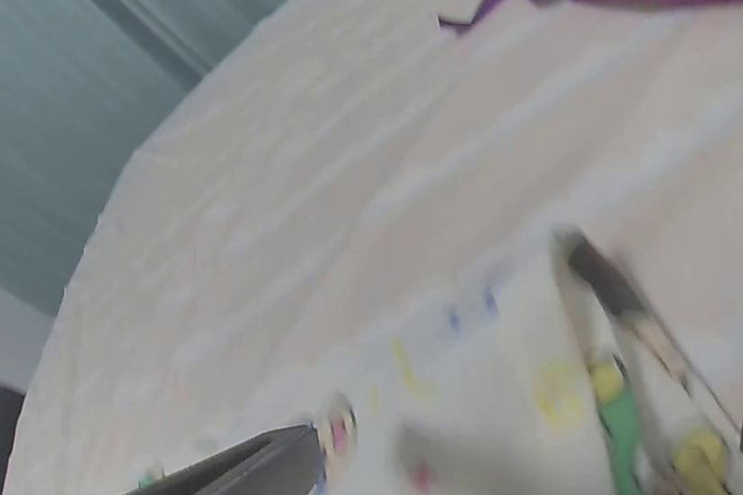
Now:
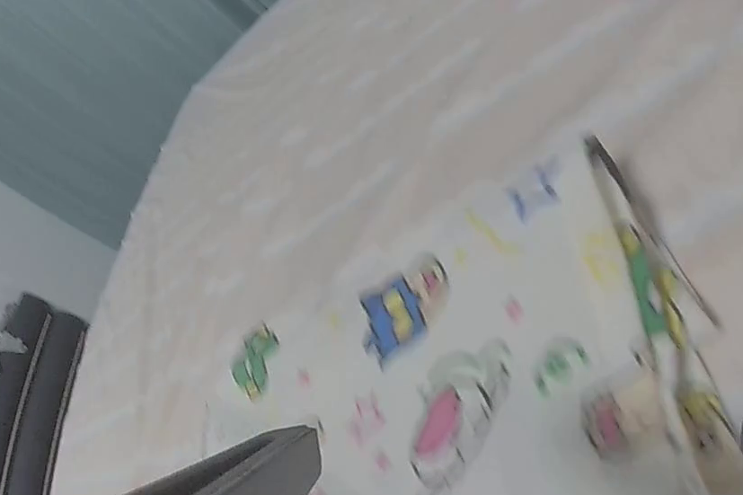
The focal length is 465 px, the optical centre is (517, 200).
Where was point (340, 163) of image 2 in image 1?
[265, 249]
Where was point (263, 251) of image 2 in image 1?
[177, 355]
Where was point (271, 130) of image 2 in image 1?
[199, 204]
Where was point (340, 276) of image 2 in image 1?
[255, 399]
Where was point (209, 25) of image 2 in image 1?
[157, 90]
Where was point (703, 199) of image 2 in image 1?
out of view
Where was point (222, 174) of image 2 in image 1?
[147, 253]
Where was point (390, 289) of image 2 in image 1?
hidden
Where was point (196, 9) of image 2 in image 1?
[141, 69]
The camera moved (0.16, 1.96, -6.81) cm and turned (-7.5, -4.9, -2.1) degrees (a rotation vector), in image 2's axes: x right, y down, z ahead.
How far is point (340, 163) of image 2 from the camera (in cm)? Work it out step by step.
In image 1: (265, 249)
Lens distortion: too large to triangulate
Depth by eye ≈ 38.3 cm
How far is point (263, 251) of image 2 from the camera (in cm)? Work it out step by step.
In image 1: (177, 355)
Lens distortion: too large to triangulate
Depth by eye ≈ 38.6 cm
